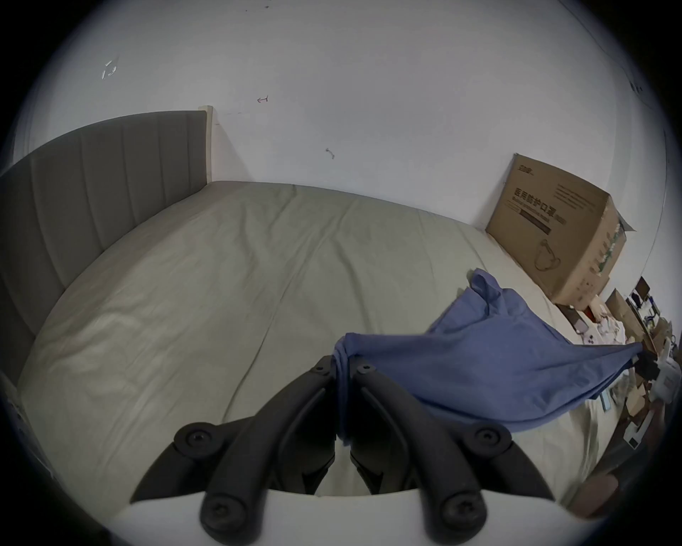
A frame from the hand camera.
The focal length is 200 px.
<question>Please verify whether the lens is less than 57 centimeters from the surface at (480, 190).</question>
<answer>No.</answer>
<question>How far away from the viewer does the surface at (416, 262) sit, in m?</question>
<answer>Approx. 0.494 meters.</answer>
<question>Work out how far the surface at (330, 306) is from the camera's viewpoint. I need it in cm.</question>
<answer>Approx. 32.7 centimeters.</answer>
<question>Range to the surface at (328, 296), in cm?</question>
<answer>Approx. 34.5 centimeters.</answer>
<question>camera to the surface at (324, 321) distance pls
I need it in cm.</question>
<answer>Approx. 30.0 centimeters.</answer>
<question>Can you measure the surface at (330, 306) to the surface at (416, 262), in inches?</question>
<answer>Approx. 11.0 inches.</answer>
